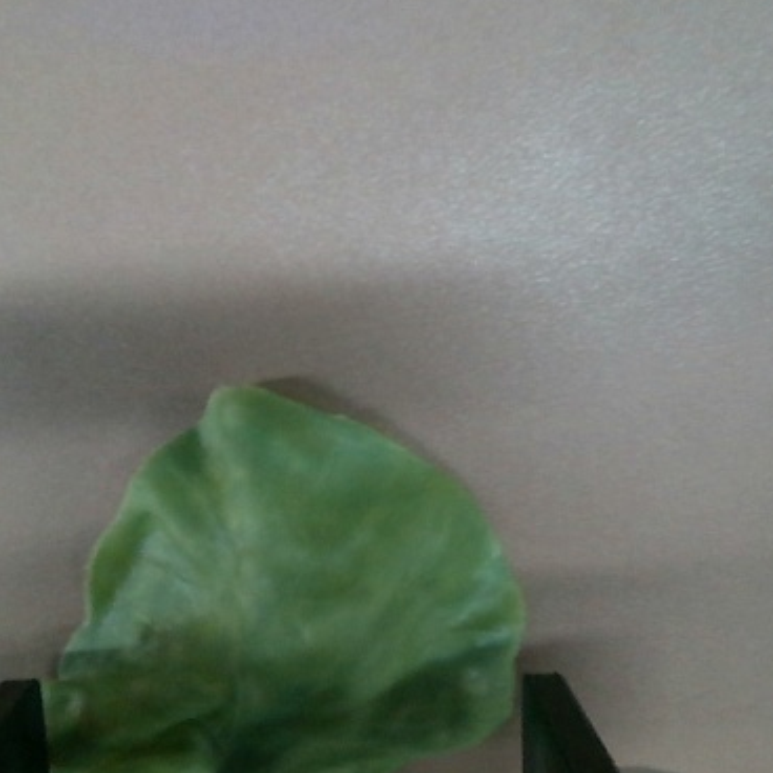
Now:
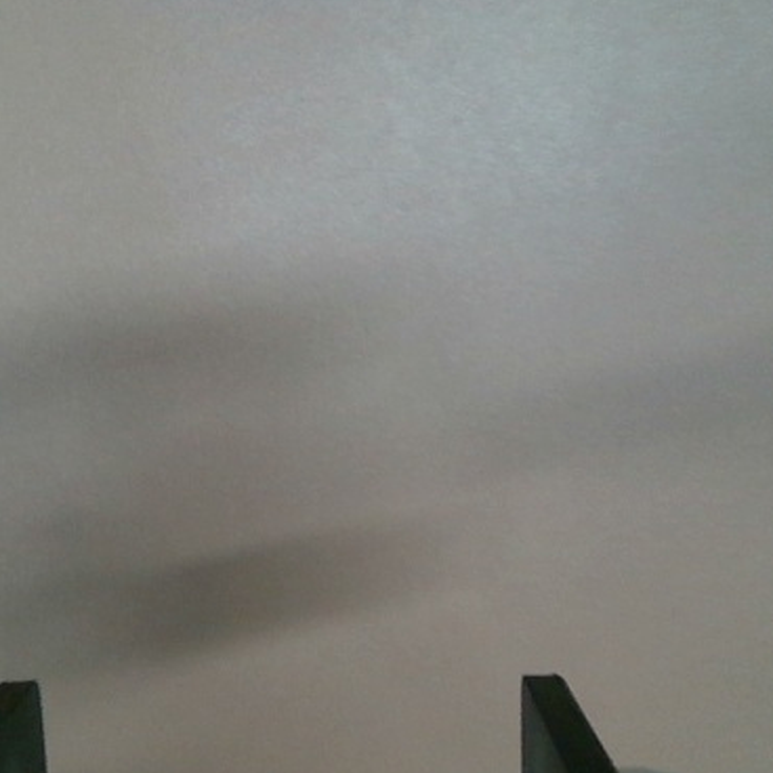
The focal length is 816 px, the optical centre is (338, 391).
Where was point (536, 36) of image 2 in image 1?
[509, 393]
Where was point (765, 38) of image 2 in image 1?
out of view
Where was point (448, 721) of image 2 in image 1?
out of view
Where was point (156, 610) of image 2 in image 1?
out of view
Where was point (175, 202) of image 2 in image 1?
out of view
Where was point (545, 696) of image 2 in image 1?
on the gripper
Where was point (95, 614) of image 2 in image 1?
out of view
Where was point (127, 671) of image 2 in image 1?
out of view
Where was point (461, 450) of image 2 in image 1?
out of view
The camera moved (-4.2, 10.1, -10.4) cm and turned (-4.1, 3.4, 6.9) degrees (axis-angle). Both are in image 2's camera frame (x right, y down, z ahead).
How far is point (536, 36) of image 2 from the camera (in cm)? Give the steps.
Same point in image 1: (509, 393)
Lens distortion: small
Without the rotation = (509, 393) rotated by (4.1, -3.4, -6.9) degrees = (455, 317)
Parallax in y = 317 - 36 = 281 px
Pixels from centre = 317 - 391 = -74 px
Depth = (focal length * move down - pixels from centre * move ahead) / parallax = (816 * 10.1 - (-74) * (-10.4)) / 281 = (8241.6 - 769.6) / 281 = 7472 / 281 = 26.6 cm
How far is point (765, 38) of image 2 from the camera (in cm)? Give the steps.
Same point in image 1: out of view, so can't triangulate
Depth by eye ~ 26.7 cm
